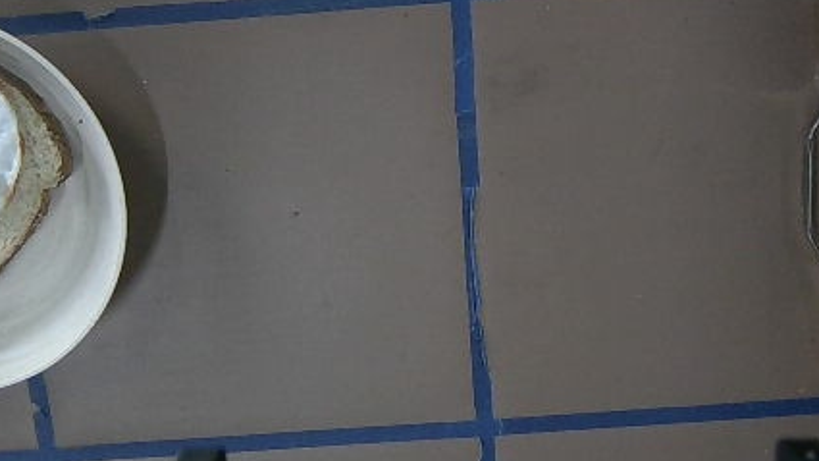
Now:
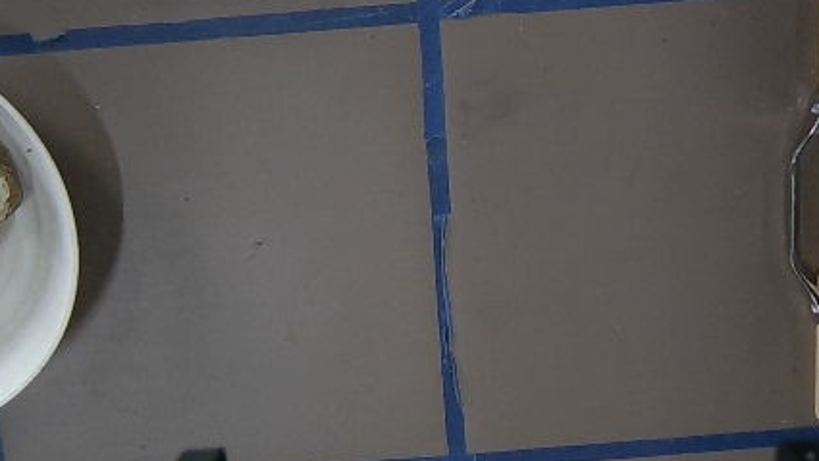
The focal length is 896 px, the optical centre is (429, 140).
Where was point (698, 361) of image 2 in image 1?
[718, 331]
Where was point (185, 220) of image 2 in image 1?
[227, 191]
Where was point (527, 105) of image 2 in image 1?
[553, 81]
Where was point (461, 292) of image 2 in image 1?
[489, 261]
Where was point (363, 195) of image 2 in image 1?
[396, 167]
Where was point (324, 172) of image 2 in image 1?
[359, 145]
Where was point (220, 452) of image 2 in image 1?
on the gripper
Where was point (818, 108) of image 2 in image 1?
out of view
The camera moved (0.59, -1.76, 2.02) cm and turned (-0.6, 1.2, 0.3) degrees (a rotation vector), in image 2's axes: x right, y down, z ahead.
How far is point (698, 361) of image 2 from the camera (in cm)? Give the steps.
Match in image 1: (718, 331)
Lens distortion: small
With the camera's turn undone = (718, 331) rotated by (0.6, -1.2, -0.3) degrees = (698, 319)
Parallax in y = 319 − 361 = -42 px
Pixels from centre = 319 − 140 = 179 px
Depth = (focal length × move down − pixels from centre × move ahead) ÷ parallax = (896 × (-1.76) − 179 × 2.02) ÷ (-42) = (-1576.96 − 361.58) ÷ (-42) = -1938.54 ÷ (-42) = 46.2 cm
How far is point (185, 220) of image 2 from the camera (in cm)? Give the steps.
Match in image 1: (227, 191)
Lens distortion: small
With the camera's turn undone = (227, 191) rotated by (0.6, -1.2, -0.3) degrees = (208, 183)
Parallax in y = 183 − 220 = -37 px
Pixels from centre = 183 − 140 = 43 px
Depth = (focal length × move down − pixels from centre × move ahead) ÷ parallax = (896 × (-1.76) − 43 × 2.02) ÷ (-37) = (-1576.96 − 86.86) ÷ (-37) = -1663.82 ÷ (-37) = 45.0 cm
